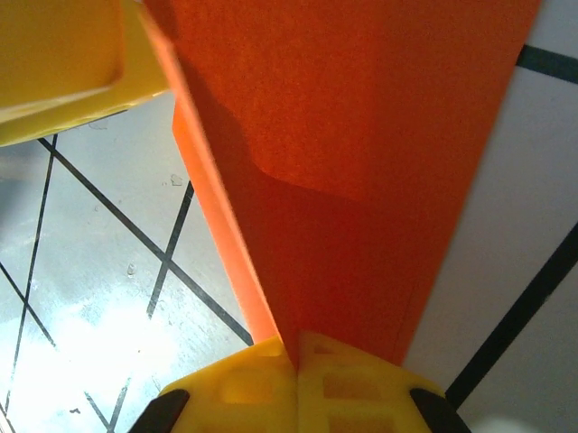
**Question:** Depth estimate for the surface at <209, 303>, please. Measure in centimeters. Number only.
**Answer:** 12.6

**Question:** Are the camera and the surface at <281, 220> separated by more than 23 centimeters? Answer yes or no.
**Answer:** No

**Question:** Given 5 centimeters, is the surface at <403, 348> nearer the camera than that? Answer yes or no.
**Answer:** No

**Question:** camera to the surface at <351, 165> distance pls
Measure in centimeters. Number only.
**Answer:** 8.7

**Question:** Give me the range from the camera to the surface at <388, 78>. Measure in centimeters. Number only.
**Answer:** 8.1

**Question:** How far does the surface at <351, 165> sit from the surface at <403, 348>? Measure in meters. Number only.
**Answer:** 0.047

